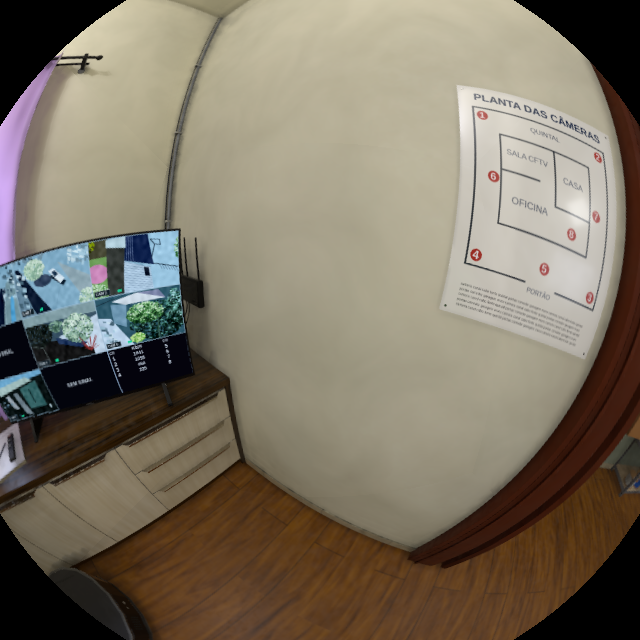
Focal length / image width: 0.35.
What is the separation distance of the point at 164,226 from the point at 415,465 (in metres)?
1.618

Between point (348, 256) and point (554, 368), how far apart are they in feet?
1.928

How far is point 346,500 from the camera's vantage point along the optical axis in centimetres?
83.3

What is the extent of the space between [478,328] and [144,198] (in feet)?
4.956

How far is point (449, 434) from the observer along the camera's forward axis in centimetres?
49.8

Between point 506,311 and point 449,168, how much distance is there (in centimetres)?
32.5

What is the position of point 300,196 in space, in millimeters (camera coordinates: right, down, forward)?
(-54, -339, 554)

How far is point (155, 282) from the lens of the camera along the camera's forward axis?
0.655m

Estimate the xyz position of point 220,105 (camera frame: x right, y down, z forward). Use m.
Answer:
(-0.446, -0.961, 0.609)

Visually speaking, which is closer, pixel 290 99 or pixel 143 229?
pixel 290 99

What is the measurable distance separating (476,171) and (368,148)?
25.4cm

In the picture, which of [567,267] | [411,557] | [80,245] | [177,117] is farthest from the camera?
[177,117]

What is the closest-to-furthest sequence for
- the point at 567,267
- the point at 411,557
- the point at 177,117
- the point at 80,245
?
the point at 567,267 < the point at 80,245 < the point at 411,557 < the point at 177,117

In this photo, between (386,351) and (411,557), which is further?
(411,557)

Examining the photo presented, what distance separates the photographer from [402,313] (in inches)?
19.65

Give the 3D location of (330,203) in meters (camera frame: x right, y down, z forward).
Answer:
(0.026, -0.294, 0.516)

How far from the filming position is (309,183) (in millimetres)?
528

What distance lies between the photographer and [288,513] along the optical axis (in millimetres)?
979

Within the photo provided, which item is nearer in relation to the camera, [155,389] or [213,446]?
[155,389]

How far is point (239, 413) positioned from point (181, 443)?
360mm

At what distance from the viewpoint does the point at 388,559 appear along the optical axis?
0.690 meters

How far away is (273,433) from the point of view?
0.952m

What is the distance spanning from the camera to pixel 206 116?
0.669 m
